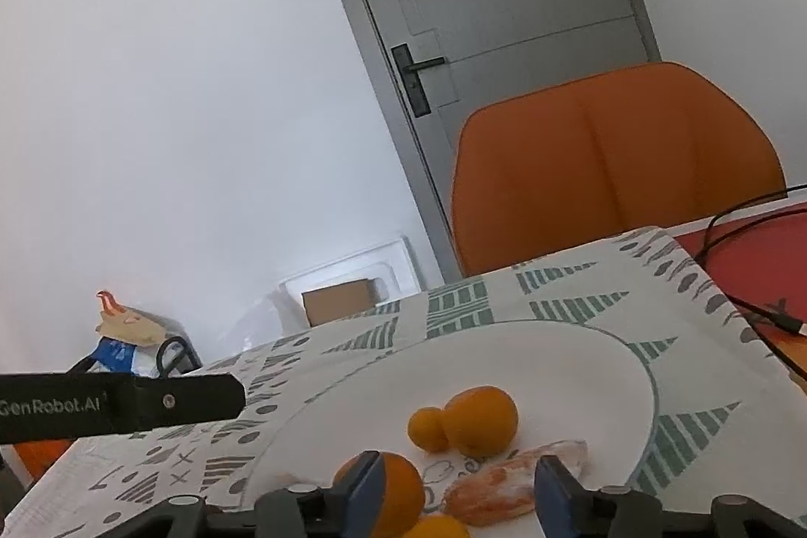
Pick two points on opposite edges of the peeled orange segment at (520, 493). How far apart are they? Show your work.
Physical size: about 2.7 cm
Opposite edges: (505, 458), (529, 513)
Size in pixels = sqrt((529 - 505)^2 + (513 - 458)^2) = 60 px
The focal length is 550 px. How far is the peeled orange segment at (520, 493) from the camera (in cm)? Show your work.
Depth = focal length * physical size / size in pixels = 550 * 2.7 / 60 = 24.8 cm
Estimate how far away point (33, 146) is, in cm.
161.1
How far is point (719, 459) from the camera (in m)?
0.221
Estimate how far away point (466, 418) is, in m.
0.265
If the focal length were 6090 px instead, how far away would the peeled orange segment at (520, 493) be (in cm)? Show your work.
Depth = focal length * physical size / size in pixels = 6090 * 2.7 / 60 = 274.1 cm
